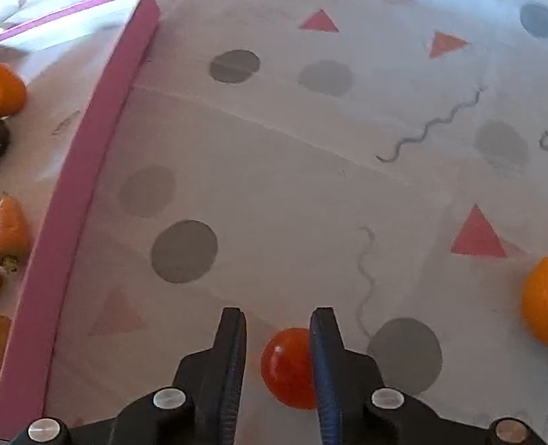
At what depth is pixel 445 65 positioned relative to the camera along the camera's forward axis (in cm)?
21.8

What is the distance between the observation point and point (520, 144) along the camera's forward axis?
0.19 metres

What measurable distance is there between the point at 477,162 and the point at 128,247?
0.17 m

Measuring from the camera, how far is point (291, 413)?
0.14 metres

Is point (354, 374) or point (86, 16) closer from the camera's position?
point (354, 374)

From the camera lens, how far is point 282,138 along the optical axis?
204mm

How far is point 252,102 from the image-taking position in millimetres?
219

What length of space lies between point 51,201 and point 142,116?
84mm

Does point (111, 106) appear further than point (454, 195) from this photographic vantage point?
Yes

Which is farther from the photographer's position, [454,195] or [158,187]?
[158,187]

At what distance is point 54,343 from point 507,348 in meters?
0.20

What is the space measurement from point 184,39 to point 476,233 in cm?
21.9

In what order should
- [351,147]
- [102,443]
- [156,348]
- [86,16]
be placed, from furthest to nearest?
[86,16], [351,147], [156,348], [102,443]

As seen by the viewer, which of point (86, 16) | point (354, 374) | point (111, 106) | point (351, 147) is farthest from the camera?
point (86, 16)

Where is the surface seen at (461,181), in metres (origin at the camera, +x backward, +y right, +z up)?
(-0.180, 0.089, 0.019)

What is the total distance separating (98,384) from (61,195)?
87mm

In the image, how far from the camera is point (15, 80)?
237 mm

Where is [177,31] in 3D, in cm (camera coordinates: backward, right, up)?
(-26.5, -6.9, 13.6)

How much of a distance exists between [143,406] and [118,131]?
186mm

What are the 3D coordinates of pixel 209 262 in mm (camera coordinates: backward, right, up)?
(-176, -28, -17)

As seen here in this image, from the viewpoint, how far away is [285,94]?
8.62 inches

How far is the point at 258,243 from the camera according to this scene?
17.8 cm

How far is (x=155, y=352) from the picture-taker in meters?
0.16
